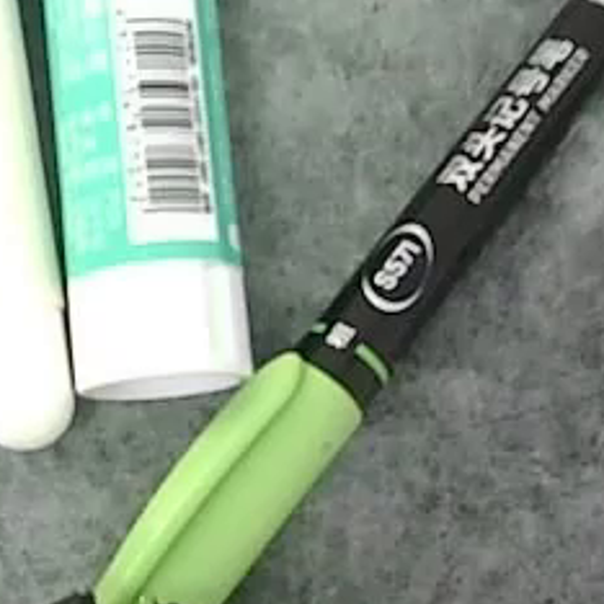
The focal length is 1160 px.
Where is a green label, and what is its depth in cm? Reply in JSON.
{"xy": [143, 130], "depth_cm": 12.7}
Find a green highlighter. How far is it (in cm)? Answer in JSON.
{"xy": [261, 453], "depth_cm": 13.0}
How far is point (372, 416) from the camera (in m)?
0.14
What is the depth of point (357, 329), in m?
0.13
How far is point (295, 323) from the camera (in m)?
0.14
